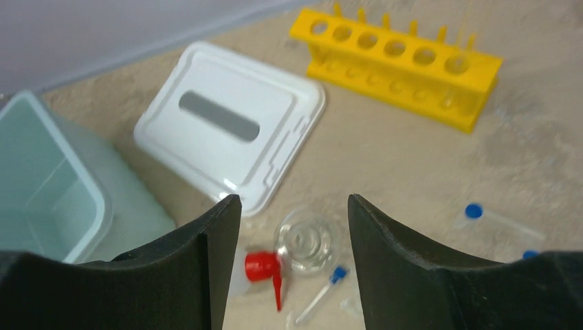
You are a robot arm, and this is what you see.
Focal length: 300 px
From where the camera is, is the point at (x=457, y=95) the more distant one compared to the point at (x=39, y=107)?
No.
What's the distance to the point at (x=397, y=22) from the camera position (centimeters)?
42.3 cm.
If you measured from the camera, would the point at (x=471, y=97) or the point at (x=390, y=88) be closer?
The point at (x=471, y=97).
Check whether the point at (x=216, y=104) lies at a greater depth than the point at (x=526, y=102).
Yes.
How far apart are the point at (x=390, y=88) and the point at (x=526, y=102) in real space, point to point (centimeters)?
15.2 cm.
